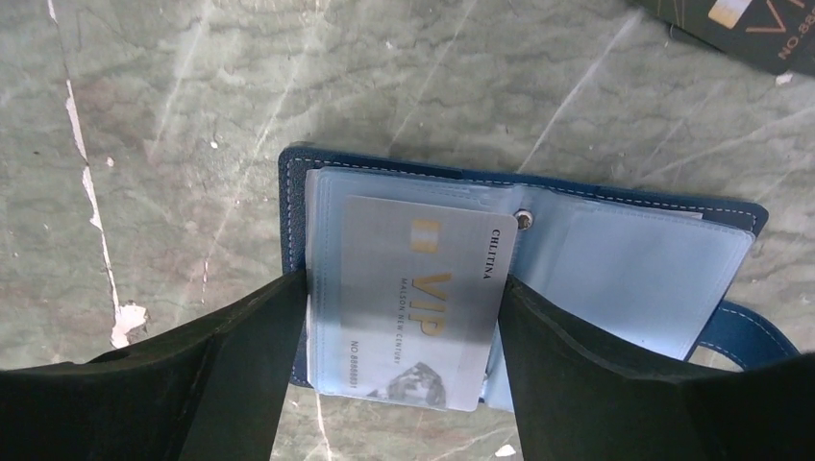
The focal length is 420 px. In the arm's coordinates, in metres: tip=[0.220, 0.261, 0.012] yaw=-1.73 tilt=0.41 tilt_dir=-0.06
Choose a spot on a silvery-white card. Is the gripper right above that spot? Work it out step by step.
Silvery-white card: at (426, 252)
Spot straight below the gripper: (399, 280)
Offset right in the picture: about 0.009 m
Offset up in the picture: about 0.019 m
Picture right, in the arm's axes = (cos(yaw), sin(yaw)) = (cos(-1.73), sin(-1.73)) = (-0.159, -0.987)
Picture up, in the arm's axes = (-sin(yaw), cos(yaw)) = (0.987, -0.159)
Move = offset right * picture right + offset up * picture up = 0.009 * (-0.159, -0.987) + 0.019 * (0.987, -0.159) = (0.017, -0.012) m
New position = tip + move = (0.220, 0.261) + (0.017, -0.012) = (0.237, 0.249) m
Distance to move = sqrt(0.017^2 + (-0.012)^2) = 0.021 m
Lined up (within 0.02 m)? 0.021 >= 0.02, so no
